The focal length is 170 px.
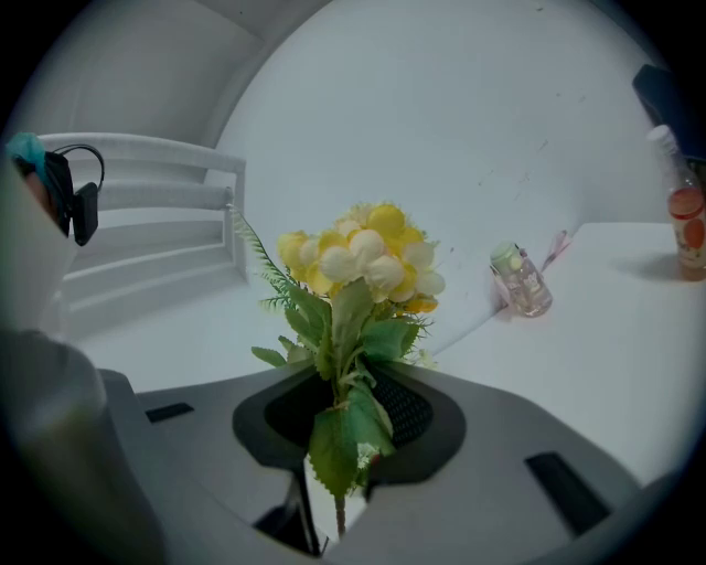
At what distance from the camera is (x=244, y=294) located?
82.9 centimetres

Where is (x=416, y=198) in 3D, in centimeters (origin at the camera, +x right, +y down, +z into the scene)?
(18.6, -24.3, 45.5)

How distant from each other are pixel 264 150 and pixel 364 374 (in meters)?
0.981

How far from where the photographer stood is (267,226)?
28.38 inches

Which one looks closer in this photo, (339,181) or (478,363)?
(478,363)

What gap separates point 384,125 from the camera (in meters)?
0.429

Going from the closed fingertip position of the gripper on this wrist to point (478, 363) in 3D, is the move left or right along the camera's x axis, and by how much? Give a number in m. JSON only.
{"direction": "right", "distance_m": 0.316}

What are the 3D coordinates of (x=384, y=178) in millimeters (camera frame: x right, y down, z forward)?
(96, -318, 476)

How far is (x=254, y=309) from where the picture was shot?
0.810 meters

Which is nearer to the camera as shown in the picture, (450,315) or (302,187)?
(450,315)

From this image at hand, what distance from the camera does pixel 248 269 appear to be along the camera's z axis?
85.2 centimetres

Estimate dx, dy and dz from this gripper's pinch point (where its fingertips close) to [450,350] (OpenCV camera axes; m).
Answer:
(0.318, 0.176, 0.366)

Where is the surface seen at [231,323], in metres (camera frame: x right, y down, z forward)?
(-0.579, 0.210, 0.673)

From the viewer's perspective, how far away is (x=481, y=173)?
362mm

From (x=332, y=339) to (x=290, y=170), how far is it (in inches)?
29.51

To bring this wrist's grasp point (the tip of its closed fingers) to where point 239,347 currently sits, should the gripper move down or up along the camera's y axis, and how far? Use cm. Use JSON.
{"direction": "down", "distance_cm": 24.9}

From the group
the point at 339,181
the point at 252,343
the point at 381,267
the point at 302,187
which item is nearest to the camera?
the point at 381,267

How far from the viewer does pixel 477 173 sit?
0.368 meters

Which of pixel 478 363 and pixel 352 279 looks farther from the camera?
pixel 478 363

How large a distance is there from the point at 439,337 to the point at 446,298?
0.457 feet

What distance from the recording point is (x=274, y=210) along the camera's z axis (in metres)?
0.681

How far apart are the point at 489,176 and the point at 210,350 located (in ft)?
3.789

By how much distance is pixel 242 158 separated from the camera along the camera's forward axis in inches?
26.91

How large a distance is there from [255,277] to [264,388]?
3.036ft

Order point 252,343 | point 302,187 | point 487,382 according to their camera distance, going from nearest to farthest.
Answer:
point 487,382
point 302,187
point 252,343

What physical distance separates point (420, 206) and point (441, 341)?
0.444 m

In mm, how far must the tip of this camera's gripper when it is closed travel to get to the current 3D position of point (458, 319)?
513
